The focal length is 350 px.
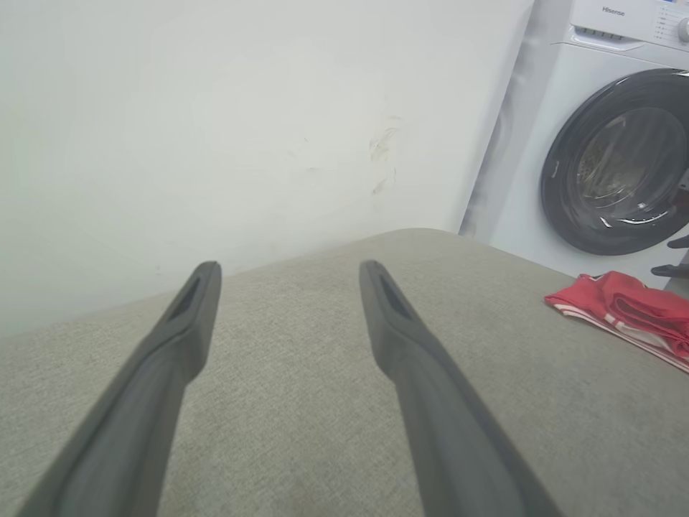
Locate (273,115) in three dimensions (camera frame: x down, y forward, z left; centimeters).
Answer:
(-20.9, 49.8, 10.3)

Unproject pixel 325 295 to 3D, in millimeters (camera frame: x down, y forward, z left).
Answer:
(35, 343, 18)

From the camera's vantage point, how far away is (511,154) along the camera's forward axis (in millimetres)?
1025

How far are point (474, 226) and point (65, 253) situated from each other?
1.055 metres

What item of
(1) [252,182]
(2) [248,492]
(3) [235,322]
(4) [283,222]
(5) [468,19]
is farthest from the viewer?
(5) [468,19]

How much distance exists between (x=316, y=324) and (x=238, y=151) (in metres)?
0.301

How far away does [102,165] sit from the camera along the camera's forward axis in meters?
0.355

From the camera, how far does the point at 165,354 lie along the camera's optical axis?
6.6 cm

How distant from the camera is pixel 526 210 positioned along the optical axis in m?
1.063

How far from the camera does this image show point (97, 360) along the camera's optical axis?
0.718 ft

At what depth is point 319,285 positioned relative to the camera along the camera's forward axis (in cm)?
36.2

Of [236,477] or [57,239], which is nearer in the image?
[236,477]

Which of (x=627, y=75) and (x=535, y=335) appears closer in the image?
(x=535, y=335)

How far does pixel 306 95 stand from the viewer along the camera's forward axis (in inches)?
20.87

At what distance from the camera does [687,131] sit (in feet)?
3.003

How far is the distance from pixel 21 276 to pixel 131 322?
0.190 m

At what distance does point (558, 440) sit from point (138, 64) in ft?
1.608

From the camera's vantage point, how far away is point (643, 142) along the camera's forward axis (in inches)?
37.84

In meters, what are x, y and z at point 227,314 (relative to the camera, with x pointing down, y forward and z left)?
(0.047, 0.289, 0.098)

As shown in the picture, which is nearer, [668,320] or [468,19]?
[668,320]

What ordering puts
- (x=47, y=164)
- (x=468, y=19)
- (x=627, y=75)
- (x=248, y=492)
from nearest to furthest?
(x=248, y=492) < (x=47, y=164) < (x=468, y=19) < (x=627, y=75)

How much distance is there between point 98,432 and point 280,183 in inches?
20.81

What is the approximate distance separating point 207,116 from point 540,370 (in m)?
0.443
